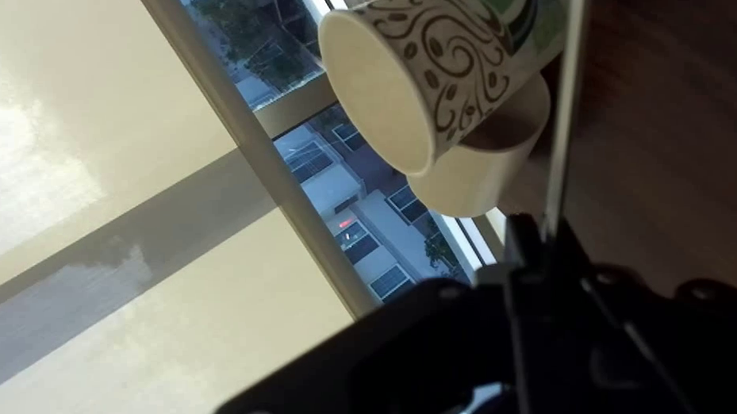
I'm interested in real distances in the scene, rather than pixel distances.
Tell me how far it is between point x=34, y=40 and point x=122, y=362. 37.8cm
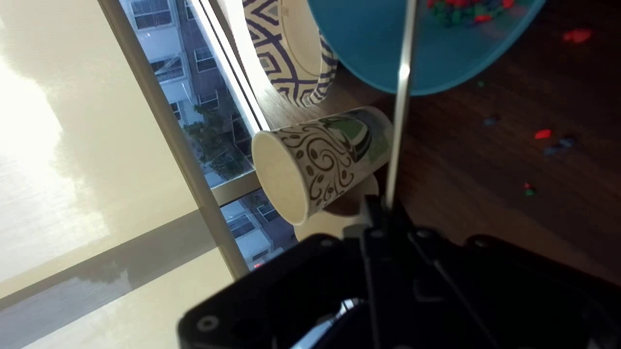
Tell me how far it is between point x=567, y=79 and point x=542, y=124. 3.0cm
